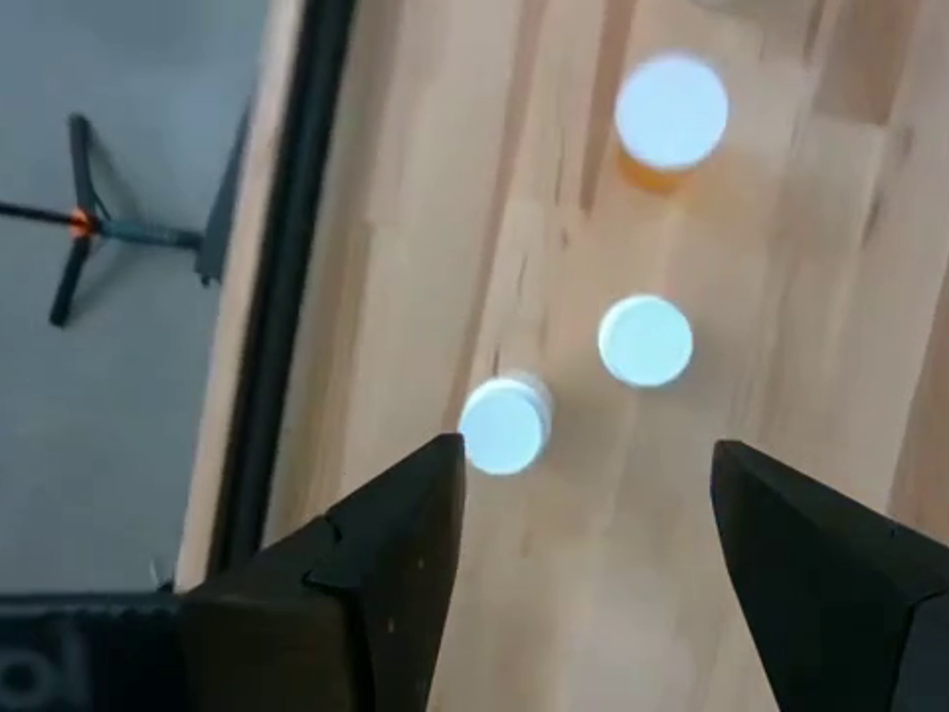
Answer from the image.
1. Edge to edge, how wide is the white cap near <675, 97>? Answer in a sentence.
Measured across, the white cap near <675, 97> comes to 4.6 cm.
